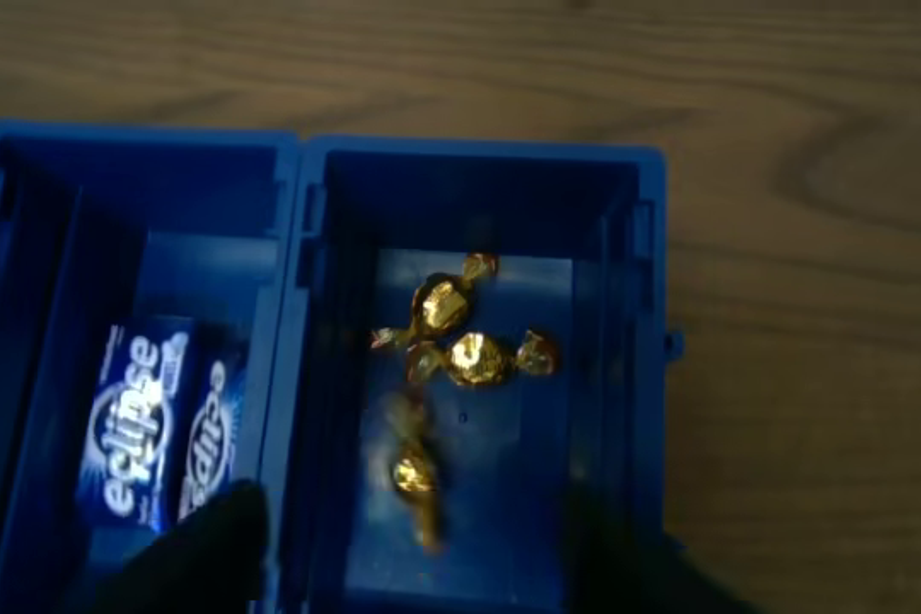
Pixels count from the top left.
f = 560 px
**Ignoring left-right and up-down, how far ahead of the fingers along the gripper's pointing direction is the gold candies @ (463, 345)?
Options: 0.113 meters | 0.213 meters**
0.113 meters

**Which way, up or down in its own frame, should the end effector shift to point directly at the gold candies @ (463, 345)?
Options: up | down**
down

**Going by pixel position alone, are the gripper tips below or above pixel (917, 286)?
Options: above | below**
below

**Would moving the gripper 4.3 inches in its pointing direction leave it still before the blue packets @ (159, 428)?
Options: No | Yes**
No

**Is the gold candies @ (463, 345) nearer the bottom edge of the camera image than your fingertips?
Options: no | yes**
no

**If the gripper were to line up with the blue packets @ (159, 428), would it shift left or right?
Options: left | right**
left

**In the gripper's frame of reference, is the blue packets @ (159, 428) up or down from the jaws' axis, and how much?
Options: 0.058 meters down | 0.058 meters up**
0.058 meters down

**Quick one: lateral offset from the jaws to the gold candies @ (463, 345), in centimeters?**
1.4 centimeters to the right

